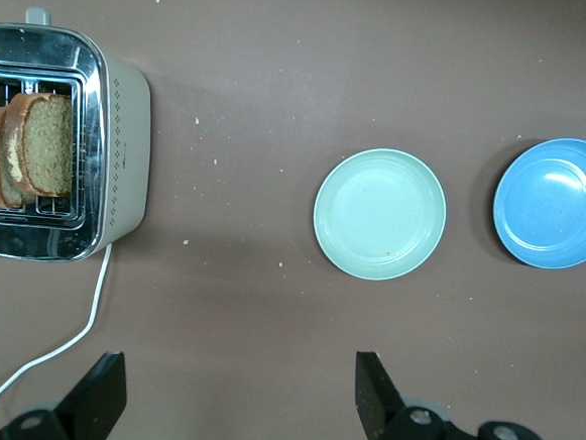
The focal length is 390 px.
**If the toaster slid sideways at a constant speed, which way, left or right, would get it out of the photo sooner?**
left

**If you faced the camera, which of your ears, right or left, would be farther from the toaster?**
left

